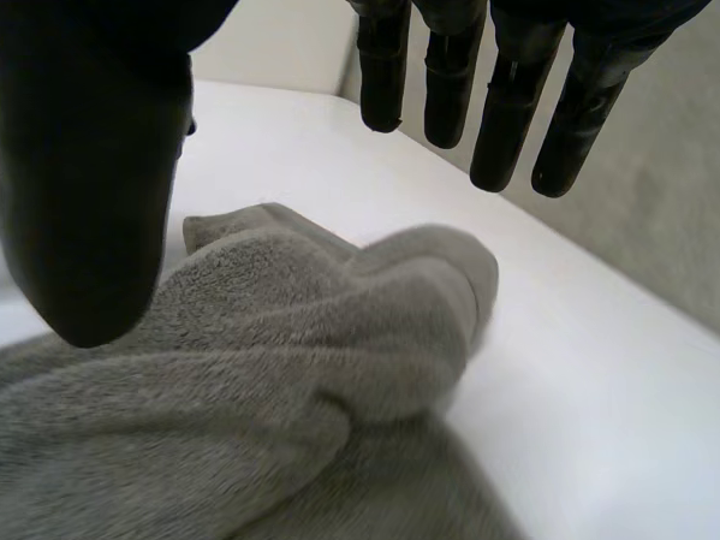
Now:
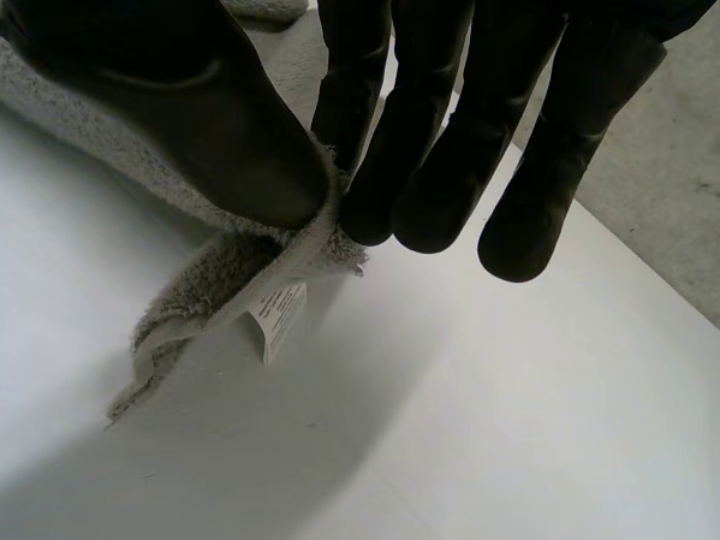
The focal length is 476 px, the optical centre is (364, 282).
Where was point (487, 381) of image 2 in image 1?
out of view
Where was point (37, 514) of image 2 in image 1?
out of view
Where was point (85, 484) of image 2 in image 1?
out of view
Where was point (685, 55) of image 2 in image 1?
out of view
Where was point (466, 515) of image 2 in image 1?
out of view
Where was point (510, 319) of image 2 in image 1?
out of view
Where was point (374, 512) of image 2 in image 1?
out of view
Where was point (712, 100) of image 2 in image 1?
out of view
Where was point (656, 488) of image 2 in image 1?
out of view
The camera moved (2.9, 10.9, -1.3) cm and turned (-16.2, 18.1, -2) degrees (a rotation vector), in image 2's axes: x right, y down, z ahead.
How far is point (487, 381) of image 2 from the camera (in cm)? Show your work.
Same point in image 1: out of view, so can't triangulate
Depth: about 27.0 cm
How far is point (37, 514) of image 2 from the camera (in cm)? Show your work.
Same point in image 1: out of view, so can't triangulate
Depth: about 12.9 cm
